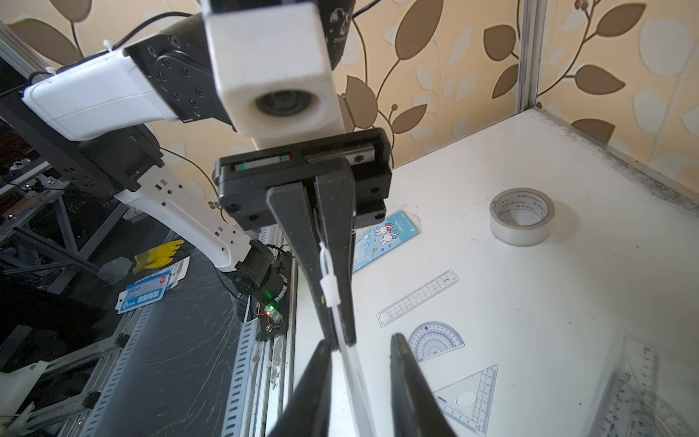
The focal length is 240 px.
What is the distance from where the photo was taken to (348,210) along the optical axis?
138mm

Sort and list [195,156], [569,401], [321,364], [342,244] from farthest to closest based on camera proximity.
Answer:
1. [195,156]
2. [569,401]
3. [342,244]
4. [321,364]

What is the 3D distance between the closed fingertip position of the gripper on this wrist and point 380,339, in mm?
356

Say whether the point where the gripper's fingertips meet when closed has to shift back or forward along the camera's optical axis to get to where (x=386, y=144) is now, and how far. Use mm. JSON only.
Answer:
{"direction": "forward", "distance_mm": 69}

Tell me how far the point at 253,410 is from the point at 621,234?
0.66 m

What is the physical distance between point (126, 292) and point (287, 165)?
0.99 meters

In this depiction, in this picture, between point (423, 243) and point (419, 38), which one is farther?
point (419, 38)

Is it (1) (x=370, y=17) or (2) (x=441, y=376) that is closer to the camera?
(2) (x=441, y=376)

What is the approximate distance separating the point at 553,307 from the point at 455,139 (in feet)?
1.76

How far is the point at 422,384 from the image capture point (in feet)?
0.23

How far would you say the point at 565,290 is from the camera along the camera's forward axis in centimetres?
36.3

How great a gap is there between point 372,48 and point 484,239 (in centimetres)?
47.2

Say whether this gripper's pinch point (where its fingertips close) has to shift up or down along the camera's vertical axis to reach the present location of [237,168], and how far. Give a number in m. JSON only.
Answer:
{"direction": "up", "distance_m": 0.076}

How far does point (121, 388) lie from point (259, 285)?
1.429ft

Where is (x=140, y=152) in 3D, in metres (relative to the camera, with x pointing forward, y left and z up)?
(0.331, 0.292, 0.078)

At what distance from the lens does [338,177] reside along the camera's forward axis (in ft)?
0.47

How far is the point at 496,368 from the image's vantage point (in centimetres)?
33.2

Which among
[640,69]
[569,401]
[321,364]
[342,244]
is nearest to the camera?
[321,364]

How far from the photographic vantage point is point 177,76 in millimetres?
187

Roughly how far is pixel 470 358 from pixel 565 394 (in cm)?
10.5

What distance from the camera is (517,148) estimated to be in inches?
23.05

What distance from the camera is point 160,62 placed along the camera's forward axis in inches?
7.15

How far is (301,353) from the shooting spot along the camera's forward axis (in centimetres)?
46.2

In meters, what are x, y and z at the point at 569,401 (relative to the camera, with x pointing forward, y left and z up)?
(0.287, -0.252, -0.206)

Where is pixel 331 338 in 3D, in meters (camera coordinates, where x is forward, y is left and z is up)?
(0.124, 0.012, -0.059)

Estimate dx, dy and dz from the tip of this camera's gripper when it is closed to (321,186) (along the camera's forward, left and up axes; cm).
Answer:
(4.4, 2.0, 6.5)

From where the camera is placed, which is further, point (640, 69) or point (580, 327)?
point (640, 69)
